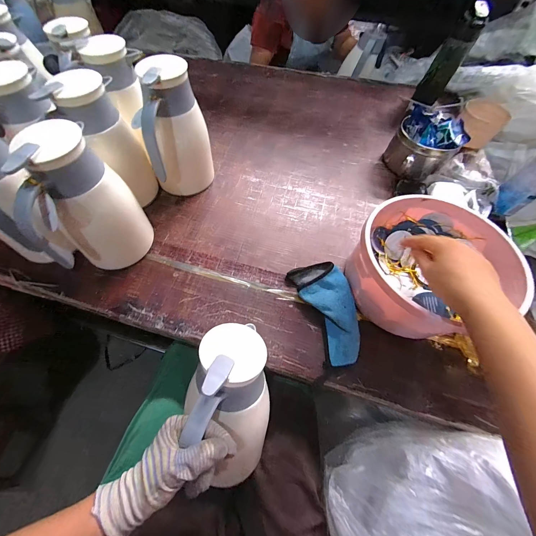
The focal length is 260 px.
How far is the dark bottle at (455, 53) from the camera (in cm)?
72.6
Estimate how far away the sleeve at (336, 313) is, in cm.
45.2
